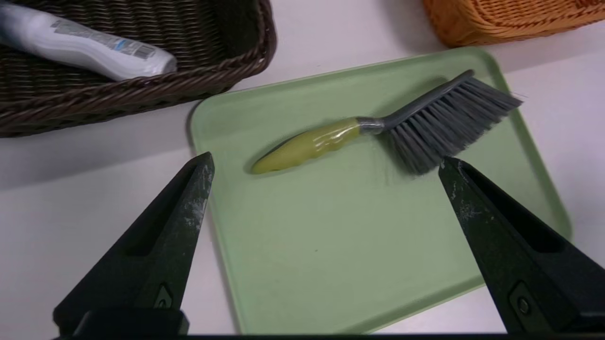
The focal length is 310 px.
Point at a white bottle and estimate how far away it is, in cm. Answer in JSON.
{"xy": [36, 32], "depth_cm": 25.9}
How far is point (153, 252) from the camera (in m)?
0.075
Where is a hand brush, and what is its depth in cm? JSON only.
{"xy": [444, 121], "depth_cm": 31.5}
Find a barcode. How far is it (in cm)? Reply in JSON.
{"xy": [145, 51], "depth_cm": 27.1}
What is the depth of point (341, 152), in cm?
33.4
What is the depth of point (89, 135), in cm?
30.0
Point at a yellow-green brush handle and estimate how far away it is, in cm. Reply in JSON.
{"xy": [324, 140], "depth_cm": 30.5}
